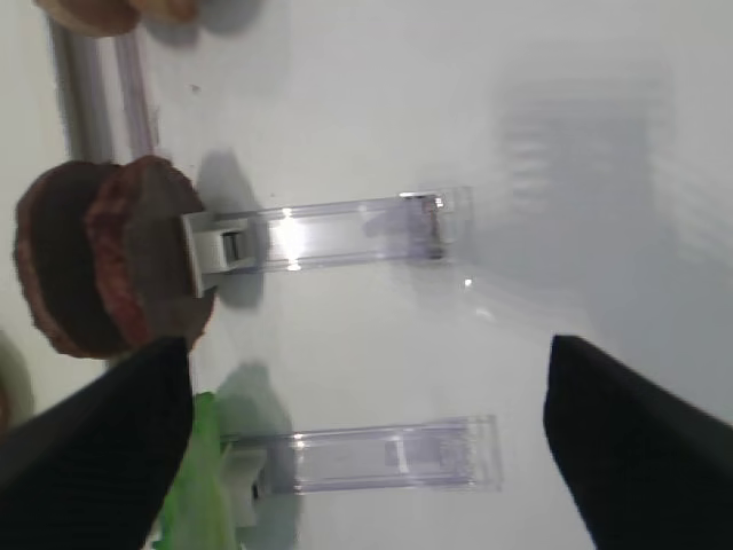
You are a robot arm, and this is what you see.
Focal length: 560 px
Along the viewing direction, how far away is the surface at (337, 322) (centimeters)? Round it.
31 cm.
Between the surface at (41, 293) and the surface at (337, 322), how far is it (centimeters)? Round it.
14 cm.
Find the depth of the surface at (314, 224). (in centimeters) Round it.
30 cm.
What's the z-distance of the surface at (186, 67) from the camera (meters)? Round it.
0.30 m.
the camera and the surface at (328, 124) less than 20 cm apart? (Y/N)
N.
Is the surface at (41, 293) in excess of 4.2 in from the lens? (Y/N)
Y.
